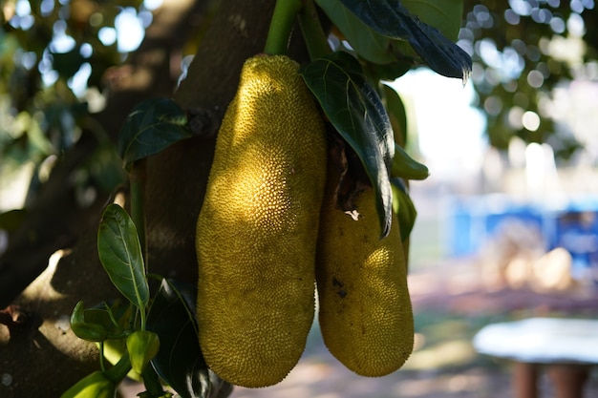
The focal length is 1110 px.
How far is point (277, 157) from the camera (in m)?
1.113
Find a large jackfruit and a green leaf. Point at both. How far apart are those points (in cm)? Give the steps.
Large jackfruit: pixel (260, 227), depth ≈ 109.2 cm
Green leaf: pixel (357, 121), depth ≈ 109.1 cm
Gap across the image ≈ 14.1 cm
Depth gap = 109.2 - 109.1 = 0.1 cm
Distance = √(gap across the image² + depth gap²) = √(14.1² + 0.1²) = 14.1 cm
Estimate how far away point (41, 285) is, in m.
1.329
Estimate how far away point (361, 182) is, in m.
1.149
